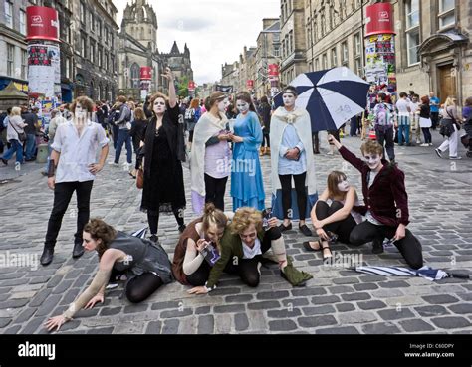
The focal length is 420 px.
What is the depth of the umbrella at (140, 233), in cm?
485.2
